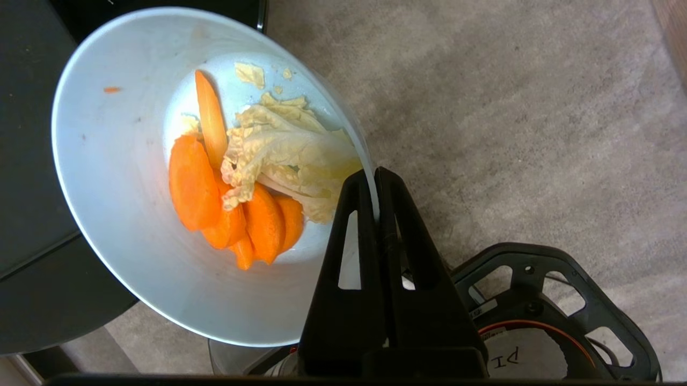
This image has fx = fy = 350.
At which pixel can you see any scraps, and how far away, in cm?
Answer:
column 235, row 203, 14.0 cm
